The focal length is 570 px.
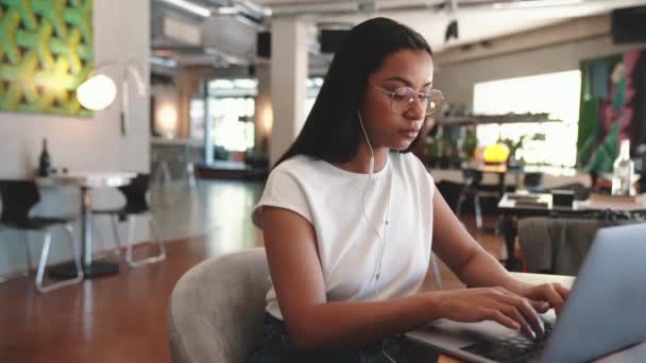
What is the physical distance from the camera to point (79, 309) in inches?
159

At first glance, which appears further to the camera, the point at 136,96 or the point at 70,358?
the point at 136,96

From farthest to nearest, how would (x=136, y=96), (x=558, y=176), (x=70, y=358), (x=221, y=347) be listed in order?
(x=558, y=176) → (x=136, y=96) → (x=70, y=358) → (x=221, y=347)

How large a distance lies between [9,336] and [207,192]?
30.0ft

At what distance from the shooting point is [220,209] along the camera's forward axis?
31.5ft

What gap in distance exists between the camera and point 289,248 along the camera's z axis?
3.49 feet

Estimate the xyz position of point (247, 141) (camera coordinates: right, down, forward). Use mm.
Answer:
(-2336, -1225, 17422)

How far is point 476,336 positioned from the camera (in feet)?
2.98

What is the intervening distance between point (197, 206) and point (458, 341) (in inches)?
369

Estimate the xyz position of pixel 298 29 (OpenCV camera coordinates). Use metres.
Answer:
(-0.41, -2.50, 9.28)

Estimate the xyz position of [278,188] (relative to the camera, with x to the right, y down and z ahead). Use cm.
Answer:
(-9, 1, 114)

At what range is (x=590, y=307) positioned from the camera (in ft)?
2.38

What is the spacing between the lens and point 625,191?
11.5 feet

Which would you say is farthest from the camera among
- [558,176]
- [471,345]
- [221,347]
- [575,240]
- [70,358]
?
[558,176]

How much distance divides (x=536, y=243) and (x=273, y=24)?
296 inches

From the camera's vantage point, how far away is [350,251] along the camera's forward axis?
3.88ft

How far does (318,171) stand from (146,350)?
246 cm

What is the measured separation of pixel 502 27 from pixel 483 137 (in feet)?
9.02

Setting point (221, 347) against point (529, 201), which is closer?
point (221, 347)

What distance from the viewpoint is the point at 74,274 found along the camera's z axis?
4.96m

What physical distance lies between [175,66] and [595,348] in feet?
55.5

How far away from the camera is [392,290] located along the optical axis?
121 cm

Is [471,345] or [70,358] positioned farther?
[70,358]
